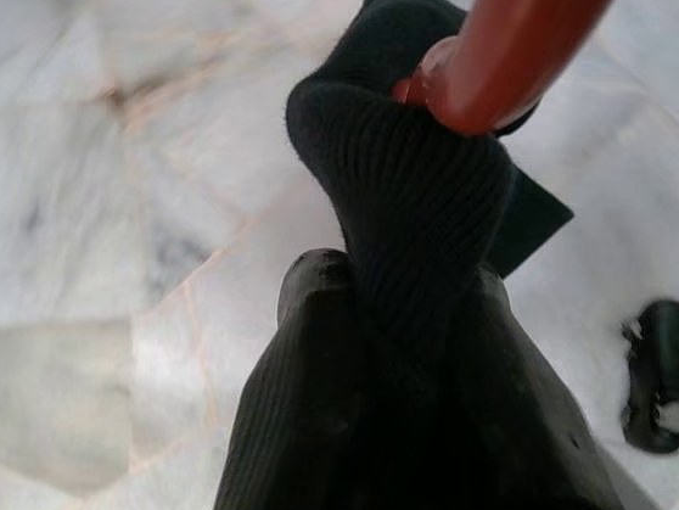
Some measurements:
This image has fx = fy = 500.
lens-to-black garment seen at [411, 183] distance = 6.4 centimetres
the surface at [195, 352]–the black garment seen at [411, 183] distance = 63.7 centimetres
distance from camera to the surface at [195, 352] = 65.4 centimetres
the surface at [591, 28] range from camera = 6.5 centimetres
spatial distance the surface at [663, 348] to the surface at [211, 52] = 67.9 centimetres
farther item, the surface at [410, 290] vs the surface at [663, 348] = the surface at [663, 348]
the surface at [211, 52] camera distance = 65.2 centimetres
